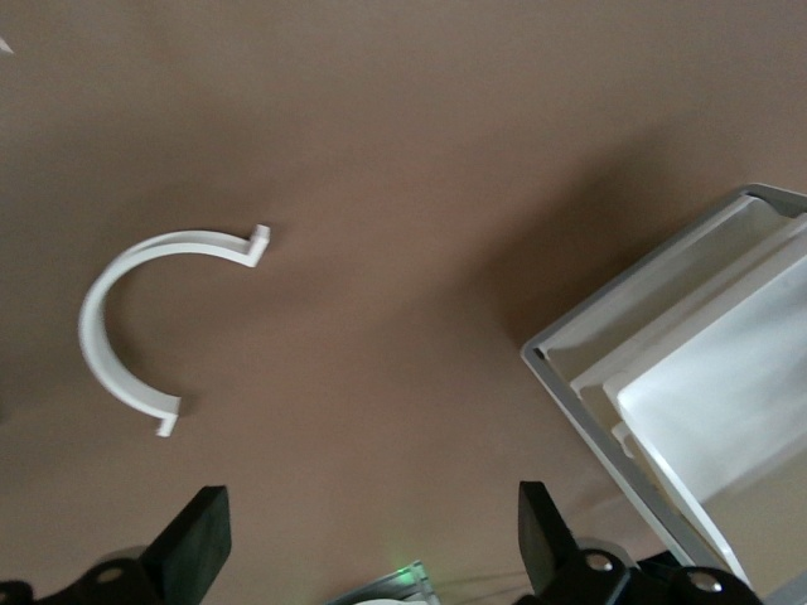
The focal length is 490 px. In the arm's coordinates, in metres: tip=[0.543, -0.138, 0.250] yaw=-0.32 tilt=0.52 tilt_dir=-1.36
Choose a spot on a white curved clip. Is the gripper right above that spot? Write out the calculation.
White curved clip: pixel (119, 381)
Where the gripper would land: (300, 230)
Gap right in the image ~ -0.155 m
Gap up in the image ~ -0.099 m
Image right, in the arm's axes = (cos(yaw), sin(yaw)) = (cos(-0.32), sin(-0.32)) = (0.949, -0.315)
Image up, in the arm's axes = (-sin(yaw), cos(yaw)) = (0.315, 0.949)
Move = gap right * image right + gap up * image up = -0.155 * (0.949, -0.315) + (-0.099) * (0.315, 0.949) = (-0.178, -0.045) m
Target = tip + move = (0.543, -0.138) + (-0.178, -0.045) = (0.365, -0.183) m
Length of the move = sqrt((-0.178)**2 + (-0.045)**2) = 0.184 m
Lined up (within 0.02 m)? 0.184 >= 0.02, so no
